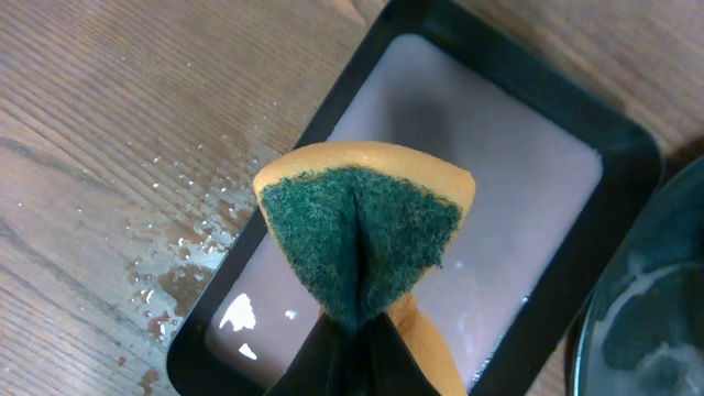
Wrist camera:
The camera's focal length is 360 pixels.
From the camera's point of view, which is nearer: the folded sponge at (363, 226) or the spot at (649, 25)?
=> The folded sponge at (363, 226).
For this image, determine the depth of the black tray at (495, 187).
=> Approx. 23.5 cm.
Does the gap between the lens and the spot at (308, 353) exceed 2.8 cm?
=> Yes.
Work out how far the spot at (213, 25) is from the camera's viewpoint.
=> Approx. 23.4 cm.
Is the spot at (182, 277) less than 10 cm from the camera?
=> No.
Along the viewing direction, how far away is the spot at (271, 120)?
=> Approx. 23.5 cm.
